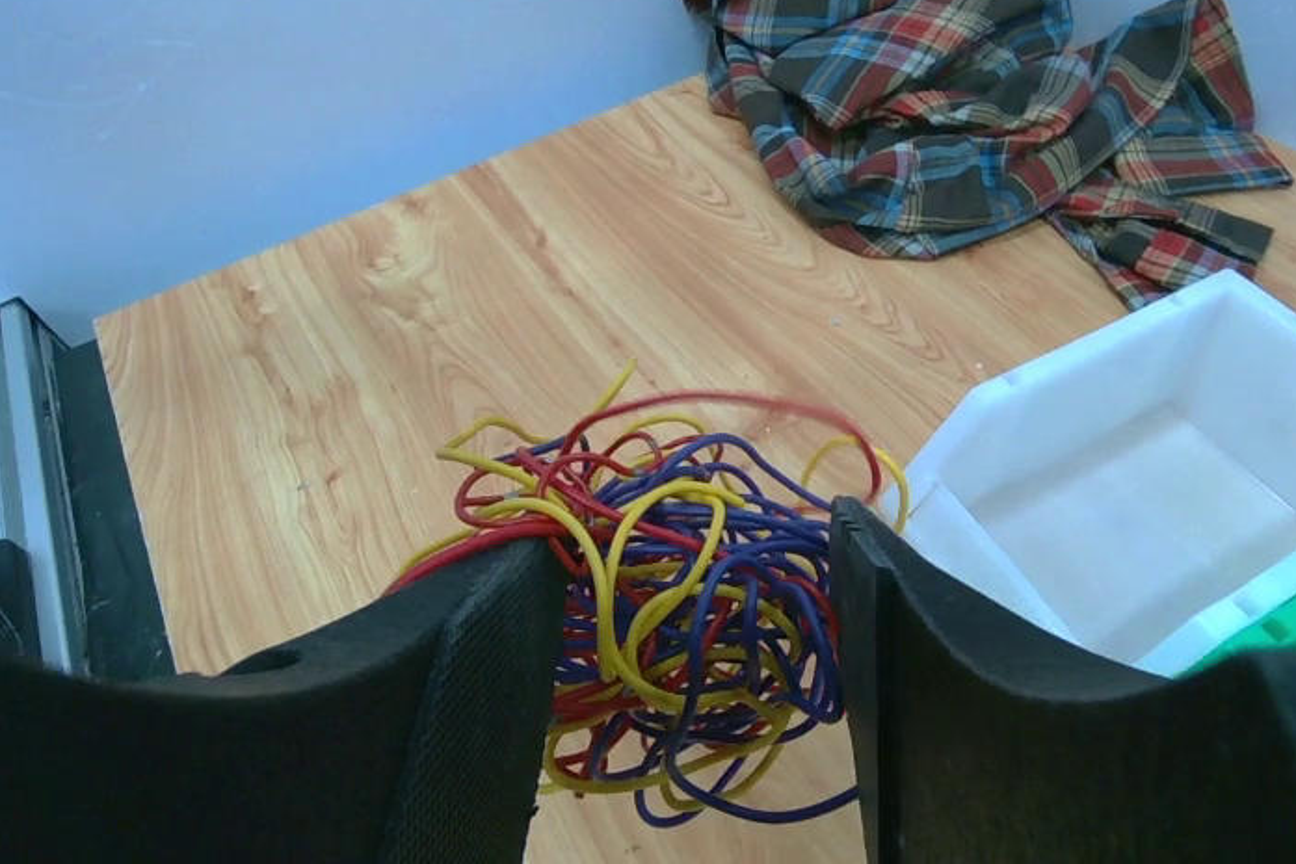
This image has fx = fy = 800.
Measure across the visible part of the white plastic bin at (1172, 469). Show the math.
Physical size ≈ 12.2 cm
Opposite edges: (1096, 333), (1275, 604)
Size in the image = sqrt((1275 - 1096)^2 + (604 - 333)^2) = 325 px
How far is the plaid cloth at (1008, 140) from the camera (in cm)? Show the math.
Physical size ≈ 33.6 cm
Opposite edges: (753, 140), (1261, 140)
Size in the image = 1261 - 753 = 508 px
Depth = focal length * physical size / size in the image = 800 * 33.6 / 508 = 52.9 cm
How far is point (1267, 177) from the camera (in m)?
0.501
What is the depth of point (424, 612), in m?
0.090
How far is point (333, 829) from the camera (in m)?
0.062
